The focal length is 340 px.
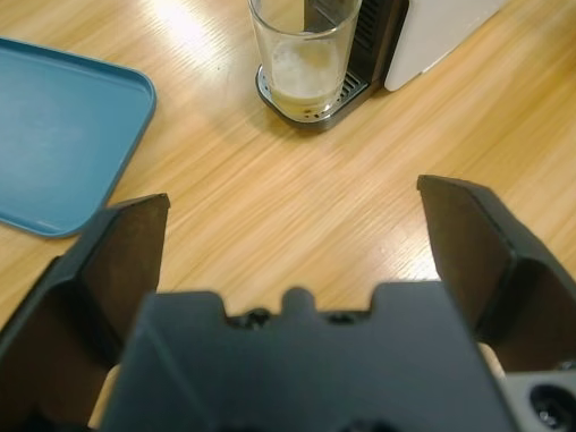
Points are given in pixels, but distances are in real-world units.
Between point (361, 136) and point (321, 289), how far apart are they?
5.48 inches

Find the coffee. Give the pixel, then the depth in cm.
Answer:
(304, 79), 24.2 cm

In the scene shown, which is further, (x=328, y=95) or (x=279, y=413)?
(x=328, y=95)

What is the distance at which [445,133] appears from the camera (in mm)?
298

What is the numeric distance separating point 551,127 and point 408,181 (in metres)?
0.141

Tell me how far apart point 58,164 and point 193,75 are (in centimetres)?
14.6

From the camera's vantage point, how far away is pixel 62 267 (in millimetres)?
75

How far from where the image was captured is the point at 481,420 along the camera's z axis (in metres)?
0.040

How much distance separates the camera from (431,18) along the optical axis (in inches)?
9.80

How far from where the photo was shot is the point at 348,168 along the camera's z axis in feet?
0.950

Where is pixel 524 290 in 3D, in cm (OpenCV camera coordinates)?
(5.3, 1.7, 7.5)

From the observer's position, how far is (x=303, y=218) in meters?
0.276

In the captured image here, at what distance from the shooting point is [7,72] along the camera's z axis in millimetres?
332

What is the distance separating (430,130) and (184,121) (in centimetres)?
22.1

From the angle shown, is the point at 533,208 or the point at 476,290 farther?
the point at 533,208

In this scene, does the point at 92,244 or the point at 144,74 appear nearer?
the point at 92,244

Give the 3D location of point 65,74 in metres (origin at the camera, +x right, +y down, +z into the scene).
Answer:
(-0.217, -0.138, 0.328)

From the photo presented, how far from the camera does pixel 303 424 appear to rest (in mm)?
40
